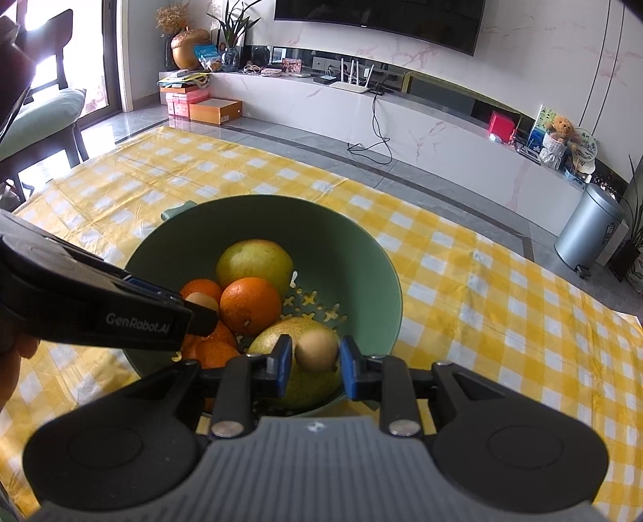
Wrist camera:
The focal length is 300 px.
Q: the surface at column 131, row 134 further from lens than the surface at column 316, row 230
A: Yes
Q: i need the depth for the surface at column 149, row 257
Reply in plain English.
A: I'd say 8.1 inches.
Q: Compare the depth of the surface at column 514, row 178 and the surface at column 221, row 180. Which is farther? Reply in plain English.
A: The surface at column 514, row 178, it's more distant.
Q: The surface at column 192, row 512 vs the surface at column 347, row 63: is the first one nearer the camera?
A: Yes
